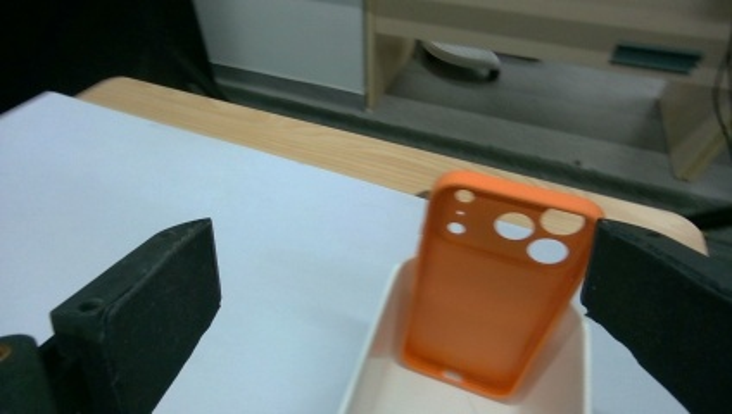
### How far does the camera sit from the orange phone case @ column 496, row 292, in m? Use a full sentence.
The orange phone case @ column 496, row 292 sits 0.19 metres from the camera.

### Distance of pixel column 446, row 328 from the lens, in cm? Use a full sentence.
The distance between the lens and pixel column 446, row 328 is 22 centimetres.

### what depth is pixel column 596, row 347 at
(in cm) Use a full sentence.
Looking through the camera, pixel column 596, row 347 is about 26 centimetres away.

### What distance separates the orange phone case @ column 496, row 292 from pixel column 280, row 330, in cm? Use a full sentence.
The Euclidean distance from the orange phone case @ column 496, row 292 to pixel column 280, row 330 measures 16 centimetres.

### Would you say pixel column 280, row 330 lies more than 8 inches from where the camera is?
yes

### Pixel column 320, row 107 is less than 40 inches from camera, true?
no

